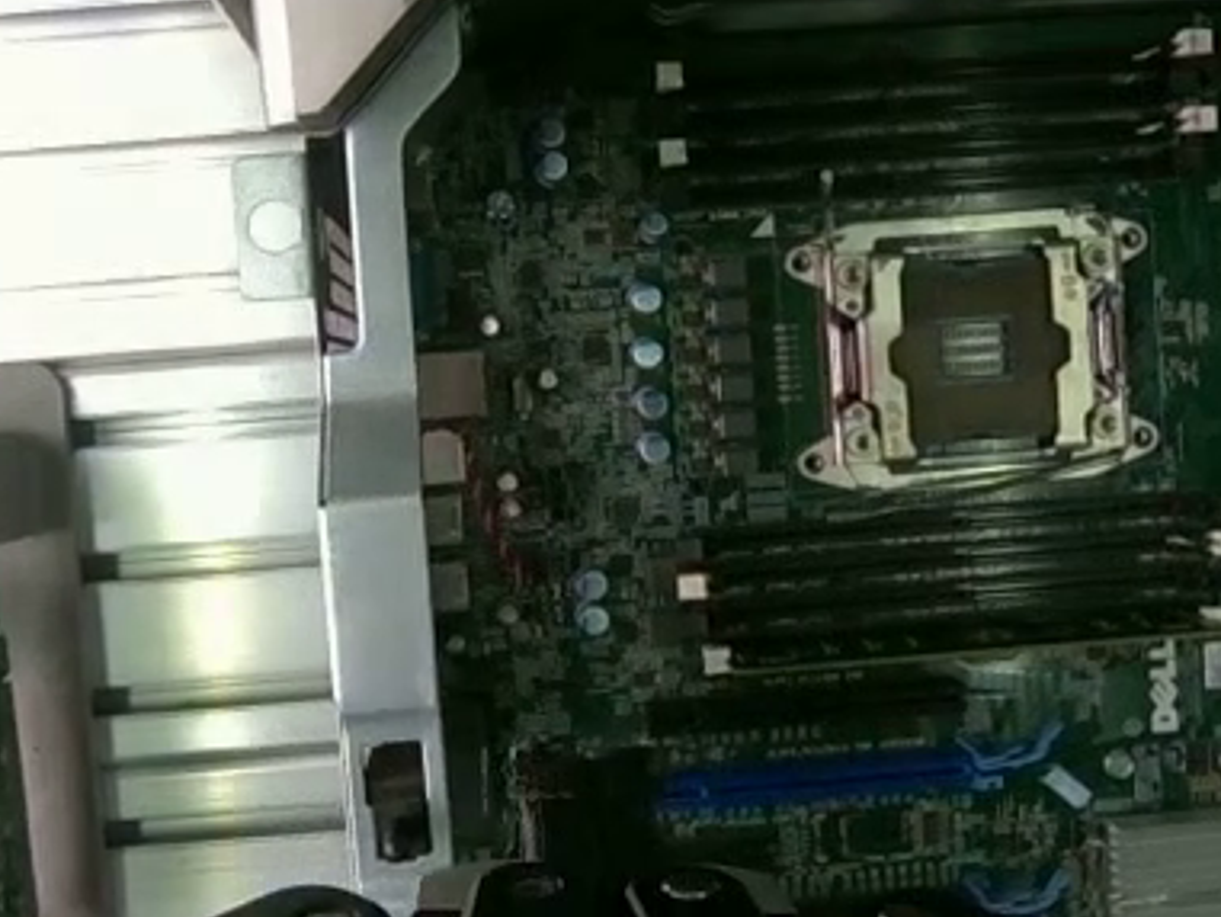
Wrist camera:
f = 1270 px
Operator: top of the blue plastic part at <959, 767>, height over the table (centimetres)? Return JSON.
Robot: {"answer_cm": 2.2}
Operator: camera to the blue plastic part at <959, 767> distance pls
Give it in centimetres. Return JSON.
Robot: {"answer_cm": 35.2}
